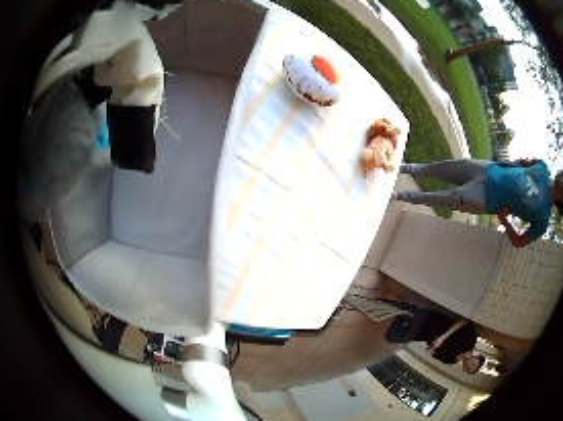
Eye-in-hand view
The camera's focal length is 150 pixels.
<question>Determine whether the spot at pixel column 179, row 107 is located at a distance greater than 0.1m from the camera.</question>
<answer>yep</answer>
<question>From where this photo was taken, how far away is the spot at pixel column 172, row 246 (m)? A rough figure will do.</question>
<answer>0.23m</answer>
<question>Who is nearer to the camera, the spot at pixel column 353, row 299 or the spot at pixel column 390, row 182?</question>
<answer>the spot at pixel column 390, row 182</answer>
<question>I need the actual distance from the spot at pixel column 312, row 301 to the spot at pixel column 179, row 107, not the on-screen one. (in m) A rough figure will do.</question>
<answer>0.50m</answer>
<question>Tell me the distance from the camera to the spot at pixel column 390, row 84. (in m) A rough figure will do.</question>
<answer>1.06m</answer>
<question>Please give distance of the spot at pixel column 390, row 84 from the spot at pixel column 172, row 246. (in m) A rough figure will do.</question>
<answer>2.14m</answer>
<question>Order the spot at pixel column 312, row 301 and the spot at pixel column 381, row 281 by distance to the camera: which is closest?</question>
<answer>the spot at pixel column 312, row 301</answer>
<question>how far away is the spot at pixel column 353, row 299 from the spot at pixel column 381, row 281
(in m) A rough figure will do.</question>
<answer>1.52m</answer>
